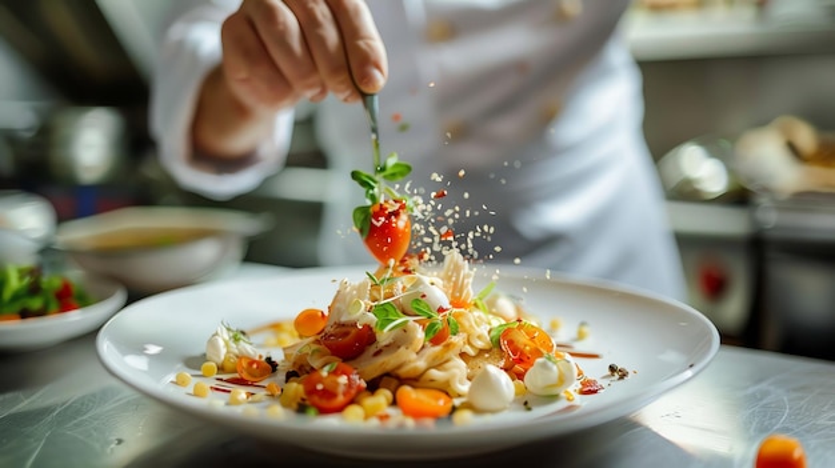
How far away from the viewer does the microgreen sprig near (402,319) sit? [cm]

62.3 centimetres

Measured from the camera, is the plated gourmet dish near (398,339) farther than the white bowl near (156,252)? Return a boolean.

False

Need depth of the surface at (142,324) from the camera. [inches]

27.0 inches

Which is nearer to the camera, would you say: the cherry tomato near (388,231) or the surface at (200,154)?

The cherry tomato near (388,231)

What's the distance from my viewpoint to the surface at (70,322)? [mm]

737 millimetres

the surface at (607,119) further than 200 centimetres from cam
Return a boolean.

False

